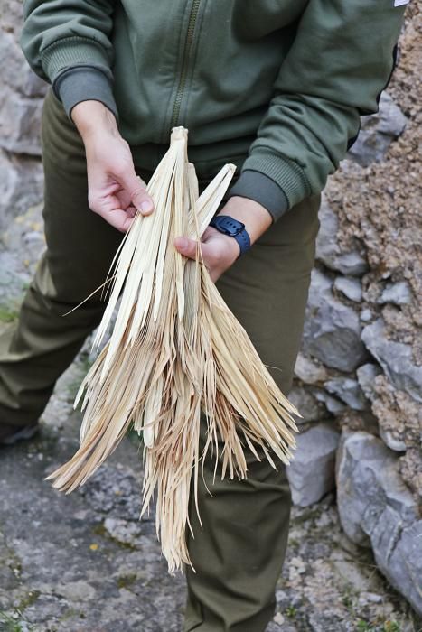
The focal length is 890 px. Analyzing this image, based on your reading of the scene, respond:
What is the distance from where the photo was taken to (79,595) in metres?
2.08

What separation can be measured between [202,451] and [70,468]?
27 cm

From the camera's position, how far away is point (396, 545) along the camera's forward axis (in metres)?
2.05

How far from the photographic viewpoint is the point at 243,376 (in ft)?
5.18

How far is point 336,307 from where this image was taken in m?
2.25

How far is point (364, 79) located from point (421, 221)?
47cm

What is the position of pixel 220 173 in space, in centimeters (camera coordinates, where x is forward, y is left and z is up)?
(163, -2, 26)

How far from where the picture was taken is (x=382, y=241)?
2.13 meters

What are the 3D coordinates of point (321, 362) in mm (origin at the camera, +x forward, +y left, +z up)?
(2318, -286, -121)

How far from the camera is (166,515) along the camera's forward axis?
1.63 metres

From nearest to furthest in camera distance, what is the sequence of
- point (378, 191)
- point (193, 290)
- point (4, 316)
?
point (193, 290)
point (378, 191)
point (4, 316)

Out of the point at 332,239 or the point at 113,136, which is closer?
the point at 113,136

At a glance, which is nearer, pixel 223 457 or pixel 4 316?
pixel 223 457

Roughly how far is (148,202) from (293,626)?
3.61ft

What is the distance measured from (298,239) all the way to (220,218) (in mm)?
245

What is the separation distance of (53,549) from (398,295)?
1043 mm

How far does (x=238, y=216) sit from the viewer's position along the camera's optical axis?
162cm

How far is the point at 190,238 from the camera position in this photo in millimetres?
1540

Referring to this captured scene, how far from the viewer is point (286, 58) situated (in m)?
1.69

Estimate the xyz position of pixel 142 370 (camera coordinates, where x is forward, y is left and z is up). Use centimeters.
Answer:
(154, 12, -9)

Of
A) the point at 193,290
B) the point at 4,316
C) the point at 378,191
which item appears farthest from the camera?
the point at 4,316

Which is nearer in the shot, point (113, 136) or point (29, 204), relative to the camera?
point (113, 136)

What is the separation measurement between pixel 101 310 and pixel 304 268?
578 mm
